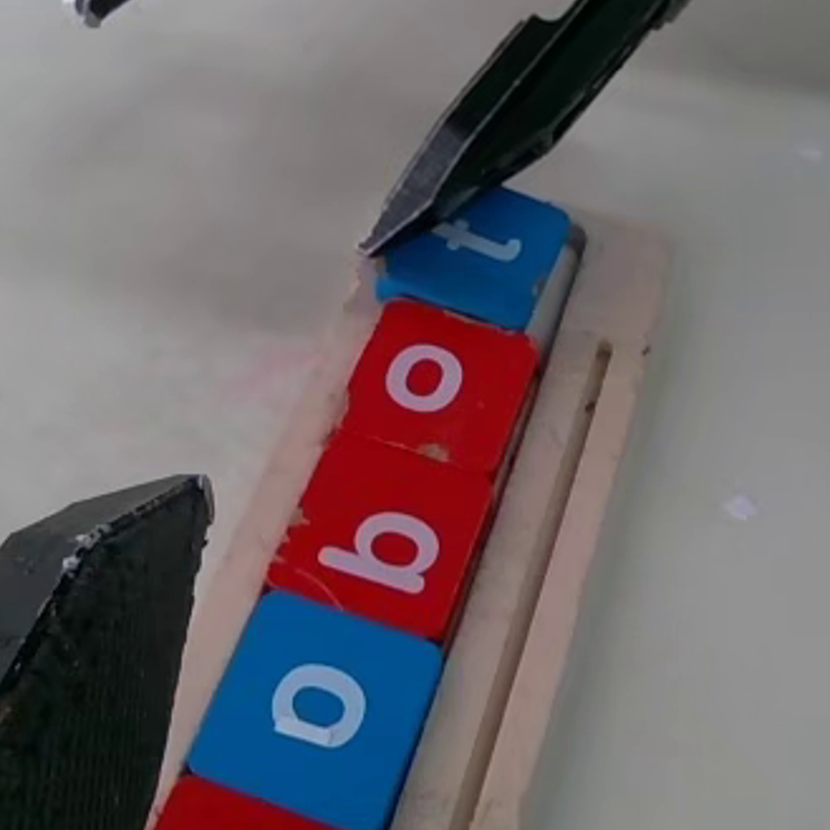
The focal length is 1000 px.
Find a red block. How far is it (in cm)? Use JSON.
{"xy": [440, 389], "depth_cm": 18.5}
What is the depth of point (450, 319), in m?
0.193
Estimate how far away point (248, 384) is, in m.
0.198
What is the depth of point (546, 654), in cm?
16.5
